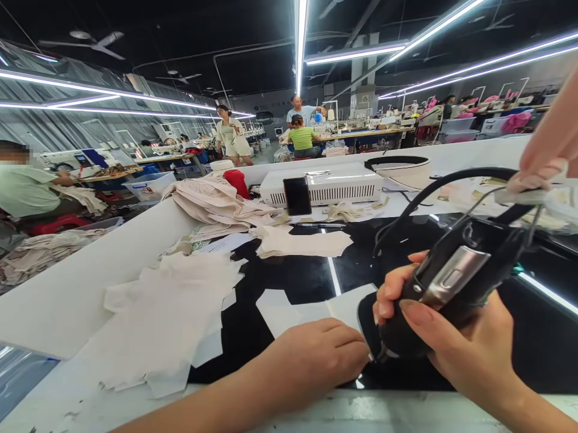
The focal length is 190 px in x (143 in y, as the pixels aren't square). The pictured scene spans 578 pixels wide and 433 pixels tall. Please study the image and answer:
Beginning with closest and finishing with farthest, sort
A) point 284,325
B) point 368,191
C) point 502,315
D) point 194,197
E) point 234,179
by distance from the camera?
1. point 502,315
2. point 284,325
3. point 194,197
4. point 368,191
5. point 234,179

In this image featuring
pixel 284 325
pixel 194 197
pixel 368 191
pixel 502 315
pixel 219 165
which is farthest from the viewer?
pixel 219 165

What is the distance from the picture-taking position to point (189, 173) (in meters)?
3.58

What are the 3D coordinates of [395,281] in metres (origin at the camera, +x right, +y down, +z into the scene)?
(0.089, 0.072, 0.155)

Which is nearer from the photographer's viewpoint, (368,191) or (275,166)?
(368,191)

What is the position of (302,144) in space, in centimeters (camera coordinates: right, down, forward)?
(20.1, -137.1, 265.8)

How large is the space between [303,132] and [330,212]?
256.7 centimetres

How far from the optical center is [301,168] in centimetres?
74.5

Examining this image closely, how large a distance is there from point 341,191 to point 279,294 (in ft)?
1.47

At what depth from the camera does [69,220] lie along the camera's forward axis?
1811 millimetres

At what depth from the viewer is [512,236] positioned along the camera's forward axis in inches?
3.72

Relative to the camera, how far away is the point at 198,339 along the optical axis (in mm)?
271

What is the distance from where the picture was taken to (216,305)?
12.20 inches

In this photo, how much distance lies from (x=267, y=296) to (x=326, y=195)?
43.8 cm

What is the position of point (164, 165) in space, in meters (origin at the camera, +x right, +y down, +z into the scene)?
(-2.292, -1.250, 3.451)

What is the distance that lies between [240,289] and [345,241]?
0.842 feet

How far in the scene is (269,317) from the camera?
28.5 cm

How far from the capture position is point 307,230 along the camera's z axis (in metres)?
0.50

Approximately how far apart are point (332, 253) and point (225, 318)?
0.25 metres

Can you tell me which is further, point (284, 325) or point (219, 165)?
point (219, 165)

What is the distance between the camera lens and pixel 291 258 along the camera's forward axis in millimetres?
419

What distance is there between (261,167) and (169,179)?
184.5cm

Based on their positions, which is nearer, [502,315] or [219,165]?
[502,315]
